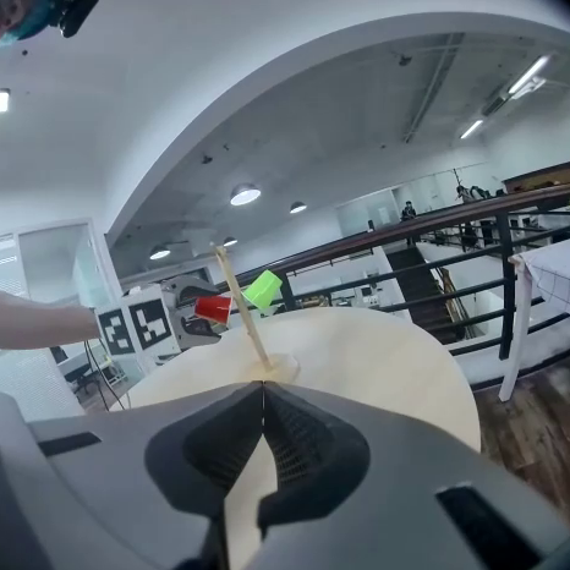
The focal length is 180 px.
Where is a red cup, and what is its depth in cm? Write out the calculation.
Position in the image: (214, 308)
Endpoints: (195, 304), (229, 311)
Apparent size = √((229 − 195)² + (311 − 304)²) = 35 px
True size ≈ 6.7 cm
Distance = focal length × true size / apparent size = 180 × 6.7 / 35 = 34.5 cm
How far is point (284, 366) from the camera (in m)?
0.44
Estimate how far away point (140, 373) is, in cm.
193.7
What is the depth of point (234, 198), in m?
2.52
